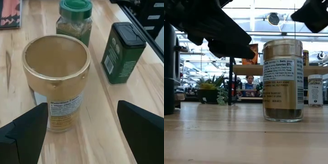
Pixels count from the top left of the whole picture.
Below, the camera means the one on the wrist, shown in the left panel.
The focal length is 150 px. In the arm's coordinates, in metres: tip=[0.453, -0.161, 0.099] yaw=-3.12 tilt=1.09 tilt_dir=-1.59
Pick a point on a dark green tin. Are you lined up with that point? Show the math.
Dark green tin: at (122, 52)
Spot straight below the gripper: (72, 151)
Gap right in the picture ≈ 0.063 m
Gap up in the picture ≈ 0.107 m
Picture right, in the arm's axes = (cos(yaw), sin(yaw)) = (cos(-3.12), sin(-3.12)) = (-1.000, -0.022)
Picture up, in the arm's axes = (-sin(yaw), cos(yaw)) = (0.022, -1.000)
Move = gap right × picture right + gap up × picture up = 0.063 × (-1.000, -0.022) + 0.107 × (0.022, -1.000) = (-0.061, -0.108) m
New position = tip + move = (0.453, -0.161) + (-0.061, -0.108) = (0.392, -0.269) m
Length of the move = √((-0.061)² + (-0.108)²) = 0.124 m
Lined up (within 0.02 m)? 0.124 ≥ 0.02, so no
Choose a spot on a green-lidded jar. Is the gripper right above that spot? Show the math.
Green-lidded jar: at (75, 18)
Spot straight below the gripper: (72, 151)
Gap right in the picture ≈ -0.004 m
Gap up in the picture ≈ 0.131 m
Picture right, in the arm's axes = (cos(yaw), sin(yaw)) = (cos(-3.12), sin(-3.12)) = (-1.000, -0.022)
Picture up, in the arm's axes = (-sin(yaw), cos(yaw)) = (0.022, -1.000)
Move = gap right × picture right + gap up × picture up = -0.004 × (-1.000, -0.022) + 0.131 × (0.022, -1.000) = (0.007, -0.131) m
New position = tip + move = (0.453, -0.161) + (0.007, -0.131) = (0.460, -0.292) m
Length of the move = √(0.007² + (-0.131)²) = 0.131 m
Lined up (within 0.02 m)? 0.131 ≥ 0.02, so no
